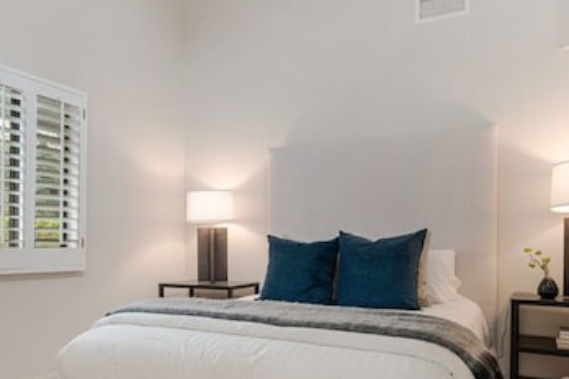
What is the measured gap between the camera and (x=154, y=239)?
4.28 metres

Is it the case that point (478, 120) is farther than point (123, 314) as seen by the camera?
Yes

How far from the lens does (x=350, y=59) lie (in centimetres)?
414

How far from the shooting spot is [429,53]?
12.8ft

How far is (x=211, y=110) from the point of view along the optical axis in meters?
4.63

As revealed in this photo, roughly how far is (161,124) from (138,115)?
293mm

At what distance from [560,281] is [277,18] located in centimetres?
289

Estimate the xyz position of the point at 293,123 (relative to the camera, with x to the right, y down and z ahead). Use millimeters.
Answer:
(52, -527, 4288)

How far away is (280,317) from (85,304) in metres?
2.11

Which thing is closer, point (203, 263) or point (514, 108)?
point (514, 108)

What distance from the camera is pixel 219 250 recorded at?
4324mm

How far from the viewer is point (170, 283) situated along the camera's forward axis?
410cm

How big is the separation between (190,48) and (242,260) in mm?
2044

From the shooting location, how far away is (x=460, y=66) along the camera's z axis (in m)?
3.80

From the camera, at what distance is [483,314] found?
334 cm

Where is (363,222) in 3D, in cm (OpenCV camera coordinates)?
(56, 26, 379)

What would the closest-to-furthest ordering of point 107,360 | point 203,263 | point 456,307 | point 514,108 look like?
point 107,360 < point 456,307 < point 514,108 < point 203,263

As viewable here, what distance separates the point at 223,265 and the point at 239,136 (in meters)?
1.14

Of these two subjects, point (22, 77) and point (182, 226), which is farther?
point (182, 226)

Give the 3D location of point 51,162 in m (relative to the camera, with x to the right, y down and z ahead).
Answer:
(-1.59, -0.19, 3.31)

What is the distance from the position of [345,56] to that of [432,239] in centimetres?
157

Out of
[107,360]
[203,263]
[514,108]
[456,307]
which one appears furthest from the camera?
[203,263]

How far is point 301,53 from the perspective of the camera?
14.2 ft
